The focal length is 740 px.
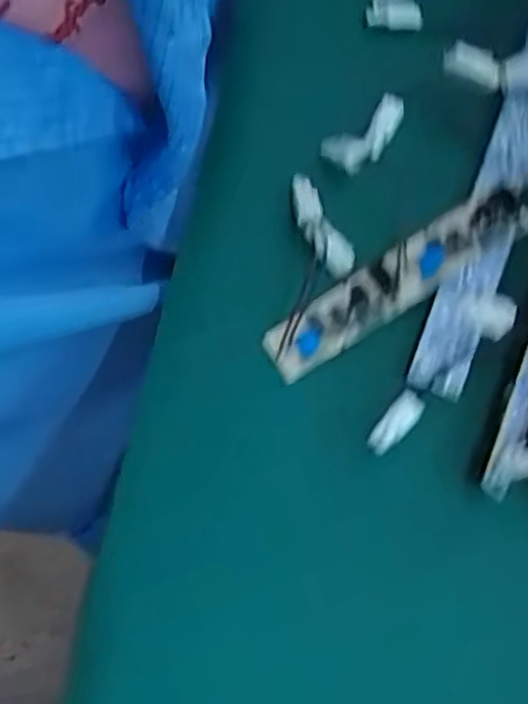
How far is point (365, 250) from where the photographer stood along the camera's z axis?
351mm

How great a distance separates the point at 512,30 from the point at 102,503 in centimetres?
36.6

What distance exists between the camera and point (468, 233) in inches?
13.59

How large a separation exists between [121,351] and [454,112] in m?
0.21

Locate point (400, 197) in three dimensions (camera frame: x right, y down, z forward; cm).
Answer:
(6.4, -7.2, 35.5)

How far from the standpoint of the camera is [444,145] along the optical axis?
0.37 m

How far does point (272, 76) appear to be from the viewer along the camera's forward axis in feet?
1.36

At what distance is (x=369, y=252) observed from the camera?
35.0 cm

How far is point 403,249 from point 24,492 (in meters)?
0.27

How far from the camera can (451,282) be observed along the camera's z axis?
34.5 centimetres

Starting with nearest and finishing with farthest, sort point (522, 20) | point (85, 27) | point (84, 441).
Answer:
point (85, 27) → point (522, 20) → point (84, 441)

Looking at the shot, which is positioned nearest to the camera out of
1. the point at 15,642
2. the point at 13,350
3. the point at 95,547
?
the point at 13,350

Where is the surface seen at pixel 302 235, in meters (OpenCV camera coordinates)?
(0.018, -0.053, 0.348)

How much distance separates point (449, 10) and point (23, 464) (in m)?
0.34

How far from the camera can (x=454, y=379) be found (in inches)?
13.17

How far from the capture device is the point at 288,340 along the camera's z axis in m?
0.34

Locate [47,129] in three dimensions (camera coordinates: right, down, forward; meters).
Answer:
(-0.071, -0.073, 0.249)

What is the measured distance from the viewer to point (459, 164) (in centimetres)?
36.5

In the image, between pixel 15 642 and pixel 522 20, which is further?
pixel 15 642

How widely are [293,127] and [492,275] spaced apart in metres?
0.13

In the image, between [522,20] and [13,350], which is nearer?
[13,350]

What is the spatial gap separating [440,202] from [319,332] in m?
0.08

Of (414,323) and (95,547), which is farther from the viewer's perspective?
(95,547)
